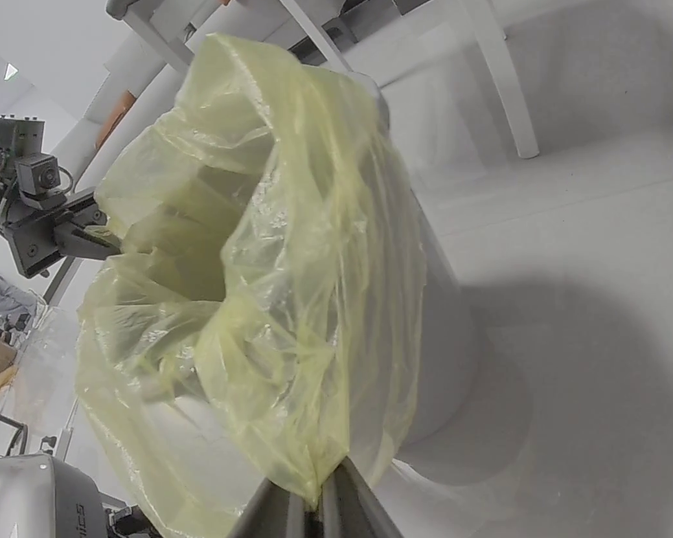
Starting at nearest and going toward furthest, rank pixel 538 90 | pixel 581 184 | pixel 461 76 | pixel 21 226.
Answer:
1. pixel 21 226
2. pixel 581 184
3. pixel 538 90
4. pixel 461 76

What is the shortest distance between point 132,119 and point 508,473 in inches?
78.55

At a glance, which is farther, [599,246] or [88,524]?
[599,246]

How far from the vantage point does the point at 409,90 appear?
642 millimetres

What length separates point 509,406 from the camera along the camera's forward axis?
24.6 centimetres

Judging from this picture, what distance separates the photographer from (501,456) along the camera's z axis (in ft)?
0.742

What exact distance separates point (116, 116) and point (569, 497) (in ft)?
8.505

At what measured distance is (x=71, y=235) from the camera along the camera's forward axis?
23.7 cm

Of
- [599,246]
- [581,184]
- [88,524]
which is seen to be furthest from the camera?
[581,184]

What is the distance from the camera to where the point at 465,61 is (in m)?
0.583

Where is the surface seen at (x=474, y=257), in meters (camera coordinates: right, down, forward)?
(0.148, -0.013, 0.347)

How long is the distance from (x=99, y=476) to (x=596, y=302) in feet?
2.946

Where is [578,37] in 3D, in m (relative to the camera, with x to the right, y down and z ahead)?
(0.410, -0.387, 0.425)

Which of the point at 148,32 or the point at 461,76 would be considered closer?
the point at 148,32

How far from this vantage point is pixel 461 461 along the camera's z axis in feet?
0.792

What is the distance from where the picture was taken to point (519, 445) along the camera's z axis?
223mm

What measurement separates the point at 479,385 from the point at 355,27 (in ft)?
4.977

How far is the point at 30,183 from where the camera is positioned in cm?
21.6

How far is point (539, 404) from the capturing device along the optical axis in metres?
0.232

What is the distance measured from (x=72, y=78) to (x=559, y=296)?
10.414 feet

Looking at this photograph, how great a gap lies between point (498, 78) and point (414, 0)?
0.942m

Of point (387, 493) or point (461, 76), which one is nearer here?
point (387, 493)

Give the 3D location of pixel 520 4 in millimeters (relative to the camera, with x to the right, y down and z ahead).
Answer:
(428, -600, 592)
